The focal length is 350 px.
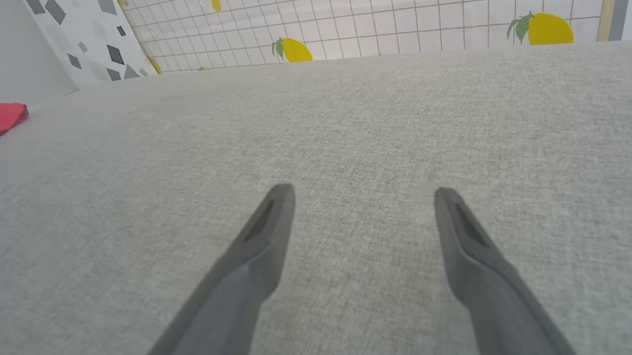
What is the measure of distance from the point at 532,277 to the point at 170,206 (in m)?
0.162

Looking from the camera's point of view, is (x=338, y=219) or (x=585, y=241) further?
(x=338, y=219)

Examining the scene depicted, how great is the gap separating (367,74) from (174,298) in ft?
0.687

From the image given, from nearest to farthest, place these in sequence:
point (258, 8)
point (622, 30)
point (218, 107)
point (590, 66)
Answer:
1. point (590, 66)
2. point (218, 107)
3. point (622, 30)
4. point (258, 8)

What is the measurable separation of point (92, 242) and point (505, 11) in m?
0.746

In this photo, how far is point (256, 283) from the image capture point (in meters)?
0.083

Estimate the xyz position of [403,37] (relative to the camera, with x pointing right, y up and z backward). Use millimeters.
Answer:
(197, 315, -769)

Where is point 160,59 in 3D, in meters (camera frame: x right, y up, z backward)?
(-0.503, 0.390, -1.195)

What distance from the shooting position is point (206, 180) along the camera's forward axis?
0.197 metres

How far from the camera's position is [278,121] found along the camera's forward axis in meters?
0.242

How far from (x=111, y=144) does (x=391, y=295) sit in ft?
0.851

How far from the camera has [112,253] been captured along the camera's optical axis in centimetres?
16.8

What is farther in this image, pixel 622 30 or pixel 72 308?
pixel 622 30

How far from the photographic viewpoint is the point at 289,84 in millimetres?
299

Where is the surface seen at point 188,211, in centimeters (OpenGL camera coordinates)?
(-6.0, -1.6, -17.9)

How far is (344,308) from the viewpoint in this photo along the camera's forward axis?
114 mm

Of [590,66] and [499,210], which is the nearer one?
[499,210]

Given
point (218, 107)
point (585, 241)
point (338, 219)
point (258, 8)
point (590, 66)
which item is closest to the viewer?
point (585, 241)

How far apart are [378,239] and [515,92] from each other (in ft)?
0.424

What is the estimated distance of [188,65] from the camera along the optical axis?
1.157 metres

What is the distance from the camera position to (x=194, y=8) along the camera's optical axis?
993 mm

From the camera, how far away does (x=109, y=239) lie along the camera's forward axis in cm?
17.8

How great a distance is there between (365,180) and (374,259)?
0.046 m
